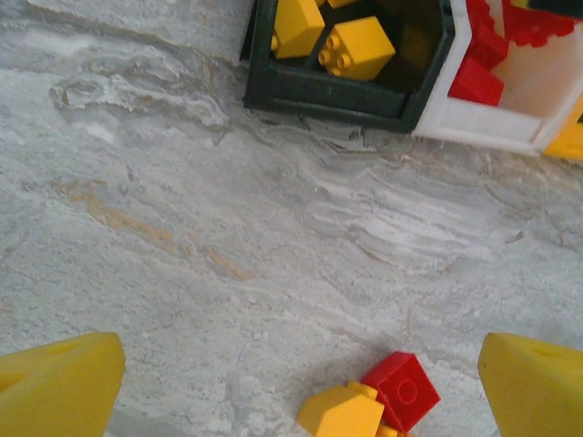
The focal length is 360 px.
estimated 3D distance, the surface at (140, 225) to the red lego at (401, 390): 7.1 inches
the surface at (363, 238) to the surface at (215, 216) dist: 4.0 inches
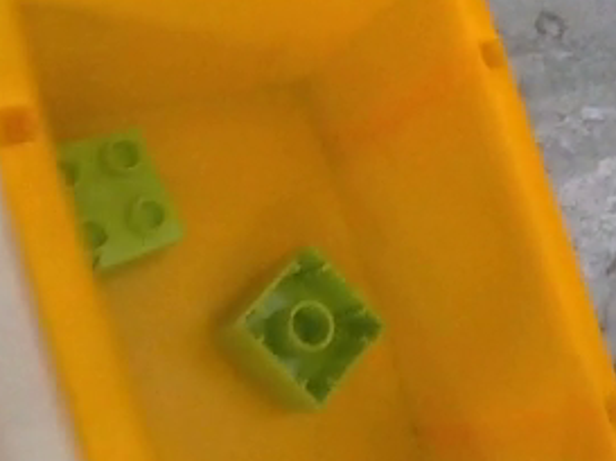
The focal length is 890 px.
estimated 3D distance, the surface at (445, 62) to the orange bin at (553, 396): 3.4 inches
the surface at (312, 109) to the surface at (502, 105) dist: 3.0 inches
